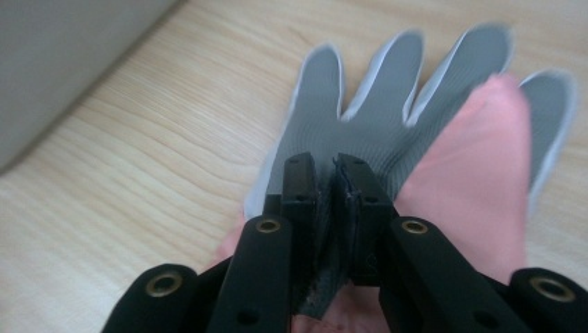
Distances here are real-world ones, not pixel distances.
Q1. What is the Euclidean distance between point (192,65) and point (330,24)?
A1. About 9.2 cm apart.

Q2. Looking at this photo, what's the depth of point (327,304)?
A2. Roughly 8.9 cm from the viewpoint.

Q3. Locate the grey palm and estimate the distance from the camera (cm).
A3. (375,90), 15.4 cm

